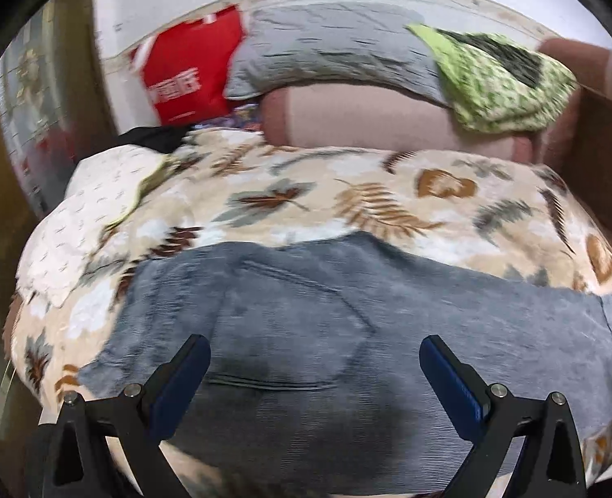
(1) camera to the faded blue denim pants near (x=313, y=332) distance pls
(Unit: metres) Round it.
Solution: 0.19
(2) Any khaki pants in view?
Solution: nope
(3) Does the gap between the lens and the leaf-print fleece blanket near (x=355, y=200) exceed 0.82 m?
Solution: nope
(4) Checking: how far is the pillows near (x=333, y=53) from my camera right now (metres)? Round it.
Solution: 0.47
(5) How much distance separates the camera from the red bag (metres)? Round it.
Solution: 0.50
